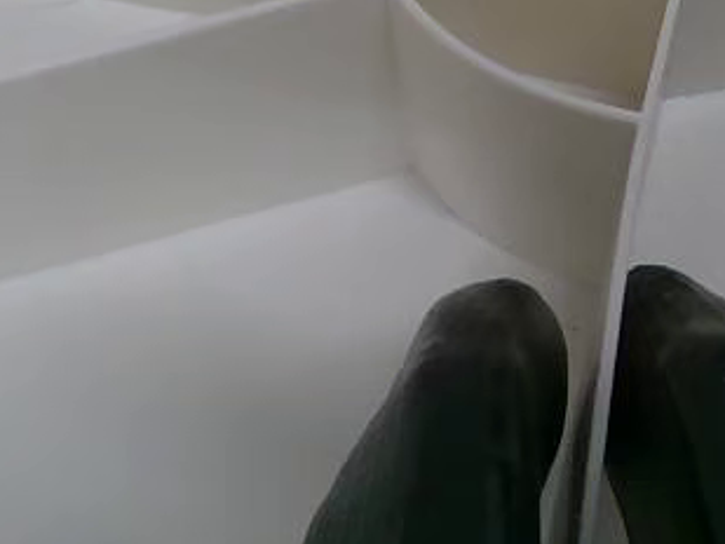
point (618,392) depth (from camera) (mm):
81
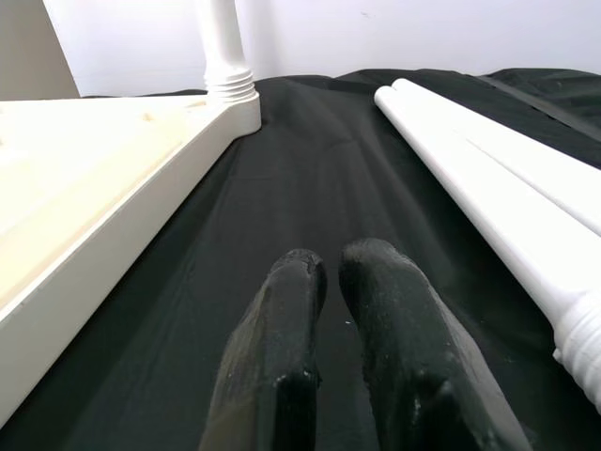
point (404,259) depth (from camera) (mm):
82
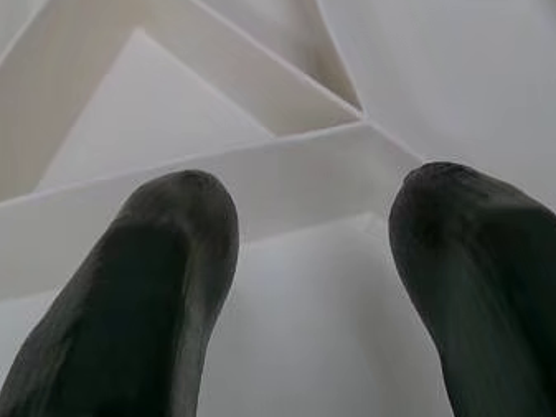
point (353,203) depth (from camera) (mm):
131
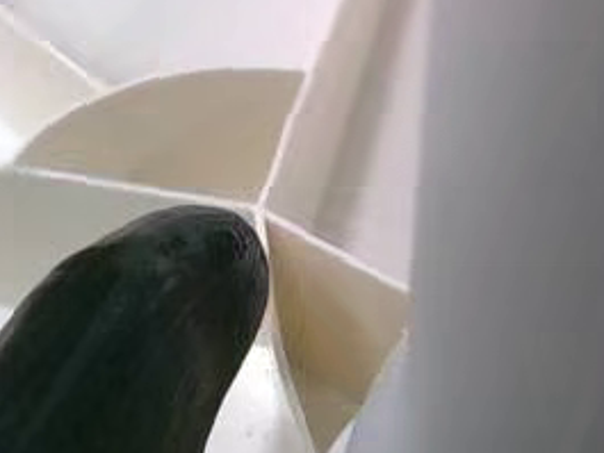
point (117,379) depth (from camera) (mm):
70
